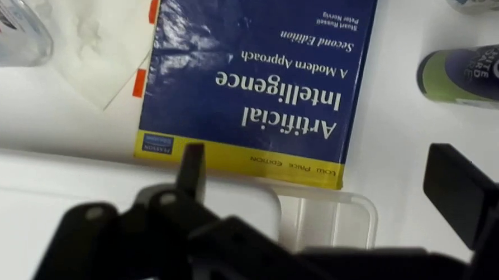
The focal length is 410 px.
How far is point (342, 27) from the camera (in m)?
0.349
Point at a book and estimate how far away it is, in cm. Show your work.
Position in the image: (261, 60)
Endpoints: (157, 17), (366, 53)
Size in the image = sqrt((366 - 157)^2 + (53 - 17)^2) = 212 px
Actual size ≈ 18.0 cm
Depth = focal length * actual size / size in the image = 410 * 18.0 / 212 = 34.8 cm
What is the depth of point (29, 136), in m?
0.390
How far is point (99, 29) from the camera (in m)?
0.380
